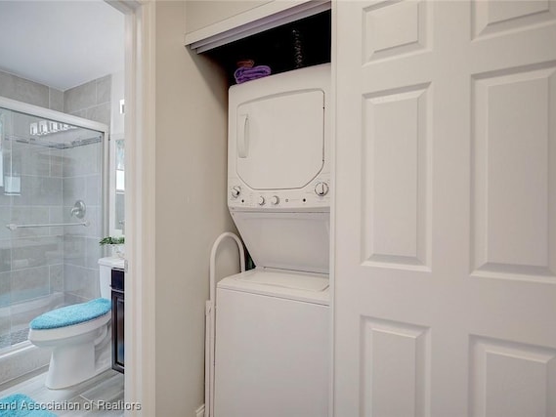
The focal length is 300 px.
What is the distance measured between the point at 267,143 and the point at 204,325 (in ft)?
3.37

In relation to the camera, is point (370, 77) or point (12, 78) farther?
point (12, 78)

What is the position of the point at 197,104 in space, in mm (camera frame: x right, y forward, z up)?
(-417, 1532, 544)

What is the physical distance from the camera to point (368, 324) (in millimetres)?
1068

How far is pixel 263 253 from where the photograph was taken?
1710 mm

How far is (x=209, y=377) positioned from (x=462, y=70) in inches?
67.8

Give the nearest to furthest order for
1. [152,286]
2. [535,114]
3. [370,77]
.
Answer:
[535,114] → [370,77] → [152,286]

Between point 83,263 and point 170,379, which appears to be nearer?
point 170,379

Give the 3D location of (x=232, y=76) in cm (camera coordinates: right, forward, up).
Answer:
(-28, 181, 81)

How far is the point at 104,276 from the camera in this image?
2.31 m

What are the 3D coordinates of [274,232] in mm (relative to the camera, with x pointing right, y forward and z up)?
(-22, 1613, -133)

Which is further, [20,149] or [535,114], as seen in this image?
[20,149]

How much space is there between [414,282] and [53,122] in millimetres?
2973

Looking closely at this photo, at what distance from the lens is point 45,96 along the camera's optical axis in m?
2.90

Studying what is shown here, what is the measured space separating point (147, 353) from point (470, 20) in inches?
67.3

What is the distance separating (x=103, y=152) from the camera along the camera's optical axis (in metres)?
2.68

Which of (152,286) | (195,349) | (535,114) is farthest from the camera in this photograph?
(195,349)

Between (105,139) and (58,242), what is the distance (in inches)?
43.4

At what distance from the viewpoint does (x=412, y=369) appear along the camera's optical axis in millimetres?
995

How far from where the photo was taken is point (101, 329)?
2.26 metres

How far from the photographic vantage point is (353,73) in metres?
1.08

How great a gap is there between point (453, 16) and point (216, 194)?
4.17ft

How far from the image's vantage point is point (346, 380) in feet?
3.59
